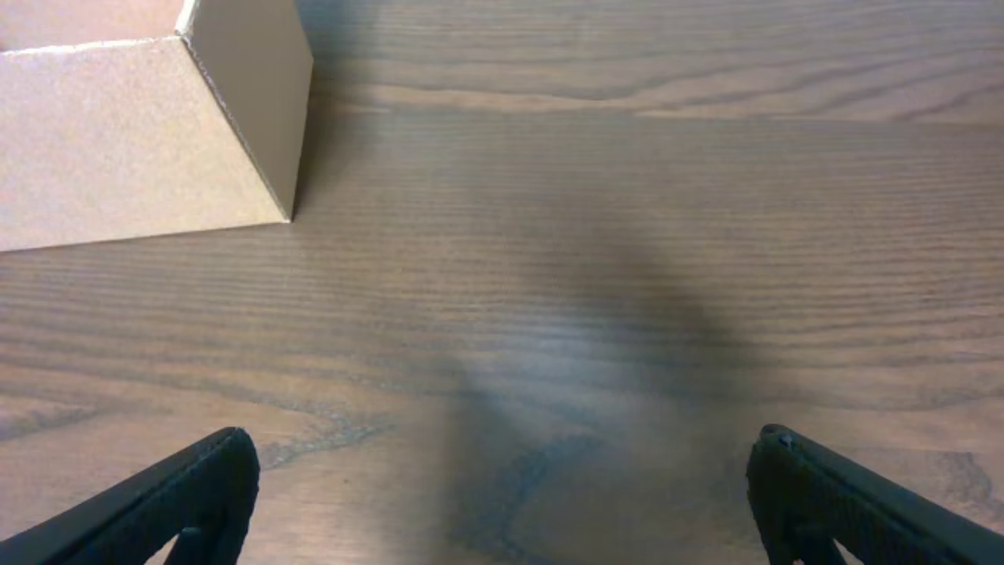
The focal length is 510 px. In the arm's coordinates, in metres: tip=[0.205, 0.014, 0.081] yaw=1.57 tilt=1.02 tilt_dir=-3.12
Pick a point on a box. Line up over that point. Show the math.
Box: pixel (154, 87)
Spot straight below the gripper: (506, 537)
Gap right in the picture ≈ -0.124 m
Gap up in the picture ≈ 0.132 m
Picture right, in the arm's axes = (cos(yaw), sin(yaw)) = (cos(1.57), sin(1.57)) = (0.001, 1.000)
Picture up, in the arm's axes = (-sin(yaw), cos(yaw)) = (-1.000, 0.001)
Move = gap right × picture right + gap up × picture up = -0.124 × (0.001, 1.000) + 0.132 × (-1.000, 0.001) = (-0.132, -0.124) m
Goal = tip + move = (0.205, 0.014) + (-0.132, -0.124) = (0.073, -0.110) m
Distance to move = √((-0.132)² + (-0.124)²) = 0.181 m
Lined up to begin with (within 0.02 m)? 0.181 ≥ 0.02, so no
